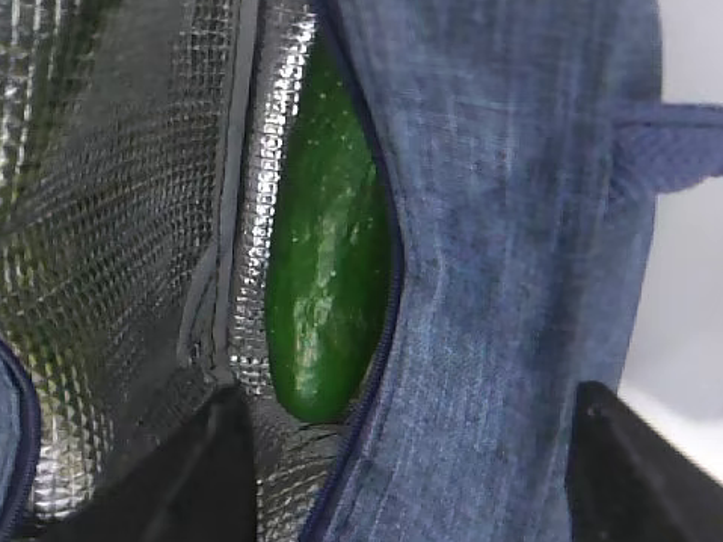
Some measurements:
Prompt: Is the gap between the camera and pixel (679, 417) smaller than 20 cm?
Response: No.

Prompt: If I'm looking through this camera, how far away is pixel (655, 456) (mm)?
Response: Approximately 91 mm.

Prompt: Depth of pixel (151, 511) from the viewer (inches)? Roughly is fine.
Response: Approximately 3 in.

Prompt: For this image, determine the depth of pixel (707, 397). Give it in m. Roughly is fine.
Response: Approximately 0.23 m.

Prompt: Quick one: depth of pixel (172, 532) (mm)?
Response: Approximately 83 mm.

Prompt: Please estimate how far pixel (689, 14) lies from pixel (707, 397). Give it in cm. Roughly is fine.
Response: Approximately 12 cm.

